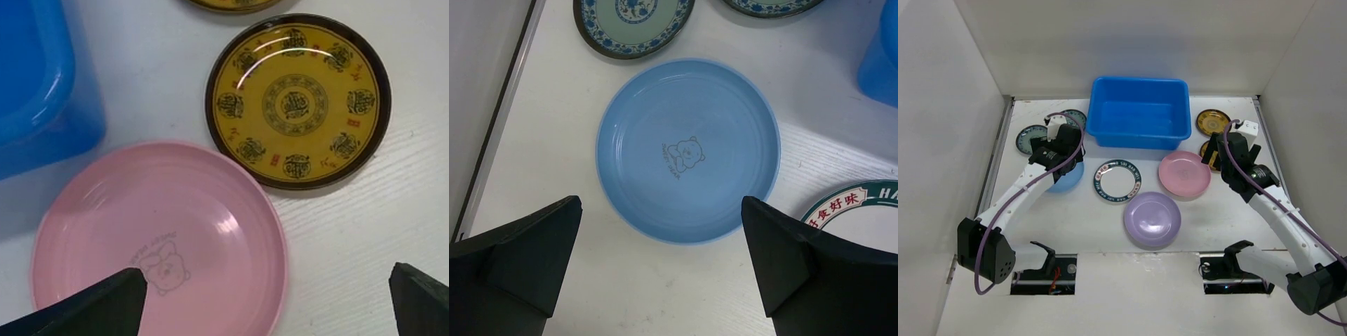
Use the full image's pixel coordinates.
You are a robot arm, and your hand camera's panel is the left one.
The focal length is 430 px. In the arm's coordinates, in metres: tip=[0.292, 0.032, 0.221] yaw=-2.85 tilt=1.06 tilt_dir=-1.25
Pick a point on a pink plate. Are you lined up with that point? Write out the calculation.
Pink plate: at (161, 266)
Spot straight below the gripper: (289, 288)
Error right in the image ≈ -0.103 m
Error up in the image ≈ 0.021 m
Image right, in the arm's axes = (cos(yaw), sin(yaw)) = (cos(-2.85), sin(-2.85)) = (-0.958, -0.287)
Image up, in the arm's axes = (-sin(yaw), cos(yaw)) = (0.287, -0.958)
Move = error right × image right + error up × image up = -0.103 × (-0.958, -0.287) + 0.021 × (0.287, -0.958) = (0.105, 0.009) m
Target = tip + move = (0.292, 0.032) + (0.105, 0.009) = (0.397, 0.041) m
Length of the move = √(0.105² + 0.009²) = 0.105 m
Lined up (within 0.02 m)? 0.105 ≥ 0.02, so no
